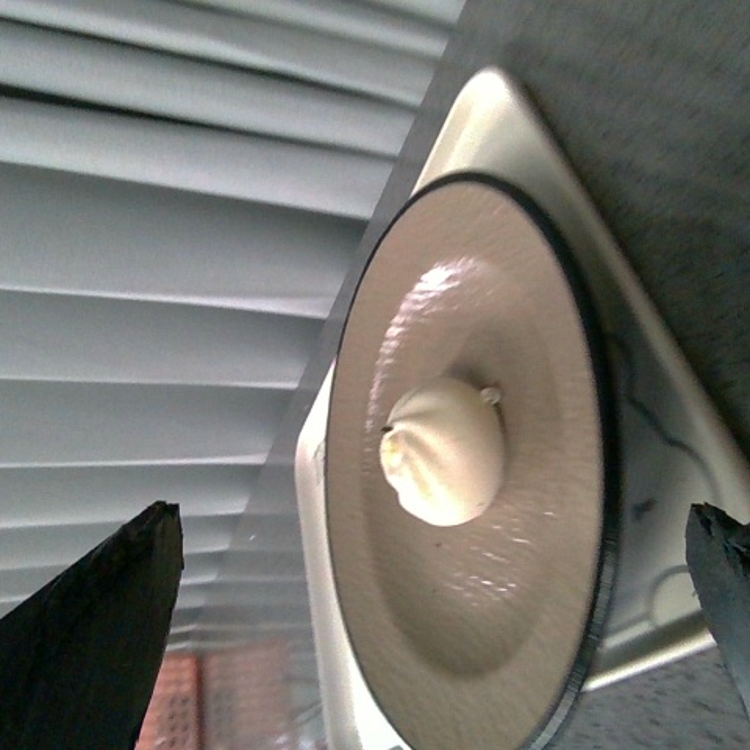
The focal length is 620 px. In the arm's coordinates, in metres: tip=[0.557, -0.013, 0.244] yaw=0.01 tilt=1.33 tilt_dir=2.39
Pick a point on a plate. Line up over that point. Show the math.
Plate: at (491, 299)
Spot straight below the gripper: right of the picture
Error right in the picture ≈ -0.100 m
Error up in the picture ≈ 0.080 m
Picture right, in the arm's axes = (cos(yaw), sin(yaw)) = (cos(0.01), sin(0.01)) = (1.000, 0.010)
Picture up, in the arm's axes = (-sin(yaw), cos(yaw)) = (-0.010, 1.000)
Move = error right × picture right + error up × picture up = -0.100 × (1.000, 0.010) + 0.080 × (-0.010, 1.000) = (-0.101, 0.079) m
Target = tip + move = (0.557, -0.013) + (-0.101, 0.079) = (0.456, 0.066) m
Length of the move = √((-0.101)² + 0.079²) = 0.128 m
Lined up before the move (within 0.02 m)? 0.128 ≥ 0.02, so no
